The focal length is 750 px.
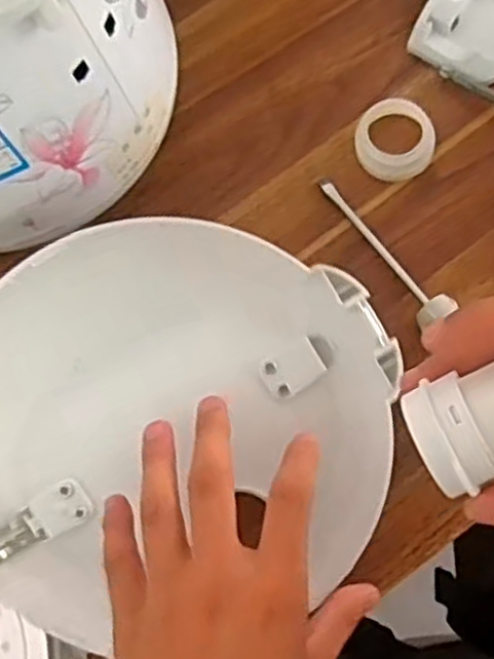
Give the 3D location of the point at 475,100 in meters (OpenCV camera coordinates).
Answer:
(0.137, -0.135, 0.442)

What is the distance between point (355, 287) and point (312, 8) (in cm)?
21.7

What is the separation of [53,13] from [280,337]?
17.0 centimetres

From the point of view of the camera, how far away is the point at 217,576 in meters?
0.292

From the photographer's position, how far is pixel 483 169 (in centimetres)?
42.9

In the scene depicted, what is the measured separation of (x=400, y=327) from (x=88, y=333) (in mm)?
160

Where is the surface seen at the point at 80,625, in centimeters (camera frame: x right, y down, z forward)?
(-7.8, 14.4, 37.2)

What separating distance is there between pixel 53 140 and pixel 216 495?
175 millimetres

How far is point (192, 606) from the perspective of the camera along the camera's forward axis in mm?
289

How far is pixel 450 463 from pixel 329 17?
34.3cm

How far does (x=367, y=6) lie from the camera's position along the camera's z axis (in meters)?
0.475

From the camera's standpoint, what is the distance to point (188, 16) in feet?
1.603

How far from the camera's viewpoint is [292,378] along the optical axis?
37.3 centimetres

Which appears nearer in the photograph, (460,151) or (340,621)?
(340,621)

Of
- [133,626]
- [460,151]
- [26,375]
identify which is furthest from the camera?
[460,151]

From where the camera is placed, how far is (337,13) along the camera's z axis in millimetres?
478

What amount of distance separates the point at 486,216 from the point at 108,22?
0.707ft

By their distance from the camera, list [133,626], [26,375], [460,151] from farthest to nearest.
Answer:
1. [460,151]
2. [26,375]
3. [133,626]

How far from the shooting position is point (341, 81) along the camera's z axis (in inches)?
18.19

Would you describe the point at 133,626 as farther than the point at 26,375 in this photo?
No

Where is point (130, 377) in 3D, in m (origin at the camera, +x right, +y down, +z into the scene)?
(-0.054, 0.025, 0.386)

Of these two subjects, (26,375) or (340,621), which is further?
(26,375)

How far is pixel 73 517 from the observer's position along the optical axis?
0.379 meters
